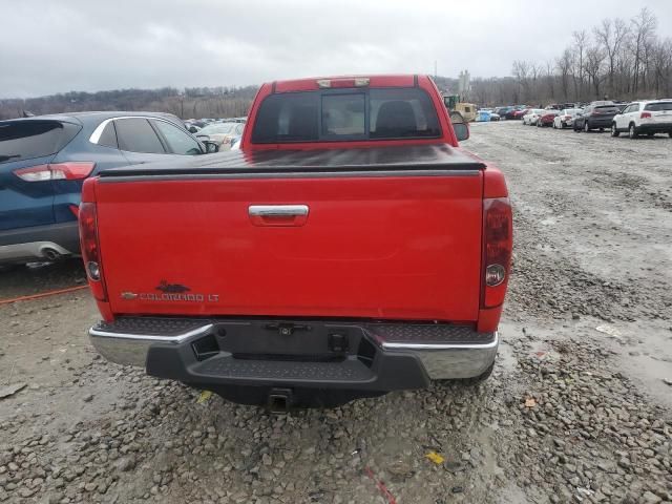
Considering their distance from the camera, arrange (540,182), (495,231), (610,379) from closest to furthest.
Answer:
1. (495,231)
2. (610,379)
3. (540,182)

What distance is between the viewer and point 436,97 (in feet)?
14.3

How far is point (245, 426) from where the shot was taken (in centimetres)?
297

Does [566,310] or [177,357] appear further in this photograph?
[566,310]

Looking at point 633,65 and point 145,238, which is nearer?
point 145,238

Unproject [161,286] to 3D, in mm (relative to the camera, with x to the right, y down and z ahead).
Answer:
(-907, 177, 2469)

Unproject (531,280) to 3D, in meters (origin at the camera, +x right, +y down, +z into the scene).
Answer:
(2.11, 0.31, 5.12)

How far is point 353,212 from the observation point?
2.21m

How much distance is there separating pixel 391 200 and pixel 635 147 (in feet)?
63.8

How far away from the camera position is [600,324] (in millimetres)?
4082

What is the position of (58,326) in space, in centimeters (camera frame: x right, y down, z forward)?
(-260, 69, 446)

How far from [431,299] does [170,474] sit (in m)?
1.70

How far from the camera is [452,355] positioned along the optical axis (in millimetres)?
2199

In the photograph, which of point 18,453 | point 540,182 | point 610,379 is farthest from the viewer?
point 540,182

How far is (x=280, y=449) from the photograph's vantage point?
2771 millimetres

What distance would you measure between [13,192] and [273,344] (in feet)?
12.3

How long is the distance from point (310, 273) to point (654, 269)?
4667 mm

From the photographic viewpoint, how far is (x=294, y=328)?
7.95 ft

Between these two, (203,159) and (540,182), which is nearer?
(203,159)

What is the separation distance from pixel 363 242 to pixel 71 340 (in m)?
3.23

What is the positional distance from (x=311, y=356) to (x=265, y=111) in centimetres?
295

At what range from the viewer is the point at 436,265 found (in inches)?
87.0

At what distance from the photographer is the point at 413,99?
14.5ft
